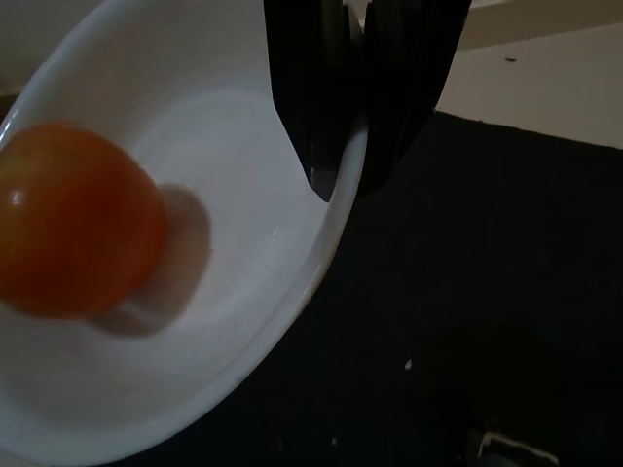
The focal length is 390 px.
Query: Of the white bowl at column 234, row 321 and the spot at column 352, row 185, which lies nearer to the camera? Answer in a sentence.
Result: Comparing how far the white bowl at column 234, row 321 and the spot at column 352, row 185 are from the camera, the nearer is the spot at column 352, row 185.
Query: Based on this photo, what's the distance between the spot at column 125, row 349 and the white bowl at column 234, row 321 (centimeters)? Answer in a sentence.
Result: In the real scene, the spot at column 125, row 349 and the white bowl at column 234, row 321 are separated by 4.4 cm, point to point.
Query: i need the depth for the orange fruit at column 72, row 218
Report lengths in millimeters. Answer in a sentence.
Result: Measured from the camera, the orange fruit at column 72, row 218 is 118 mm away.
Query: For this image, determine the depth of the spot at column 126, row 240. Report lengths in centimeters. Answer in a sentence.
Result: Measured from the camera, the spot at column 126, row 240 is 12.9 cm away.
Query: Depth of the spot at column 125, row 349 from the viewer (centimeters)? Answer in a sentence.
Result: From the lens, the spot at column 125, row 349 is about 13.4 cm away.
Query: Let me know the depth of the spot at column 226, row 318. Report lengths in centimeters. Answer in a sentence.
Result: The spot at column 226, row 318 has a depth from the camera of 12.5 cm.
